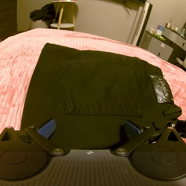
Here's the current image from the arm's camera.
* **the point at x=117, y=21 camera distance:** 149 cm
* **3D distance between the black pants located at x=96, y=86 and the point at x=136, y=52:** 37 cm
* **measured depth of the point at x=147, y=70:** 26 cm
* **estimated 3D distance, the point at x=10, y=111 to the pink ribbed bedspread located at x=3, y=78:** 12 cm
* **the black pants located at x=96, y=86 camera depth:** 20 cm
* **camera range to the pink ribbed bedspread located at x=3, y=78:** 21 cm
